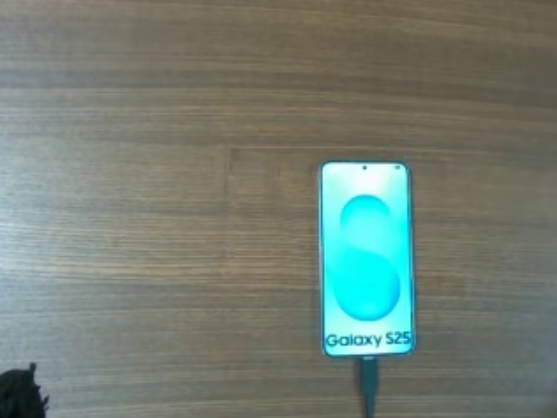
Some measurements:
the spot at pixel (x=244, y=90) depth value (centimetres) ... 44.1
the spot at pixel (x=18, y=156) / the spot at pixel (x=140, y=210) distance (centimetres) ... 9.4
estimated depth of the spot at pixel (x=140, y=210) (centimetres) ... 42.4
the spot at pixel (x=244, y=90) to the spot at pixel (x=556, y=406) straight line (centimetres) ... 34.9
the spot at pixel (x=552, y=171) z-depth (centimetres) ... 45.8
straight-line distance the spot at pixel (x=307, y=316) to the spot at pixel (x=552, y=171) (centimetres) ... 23.5
distance camera to the spot at pixel (x=307, y=316) (centimetres) ... 42.7
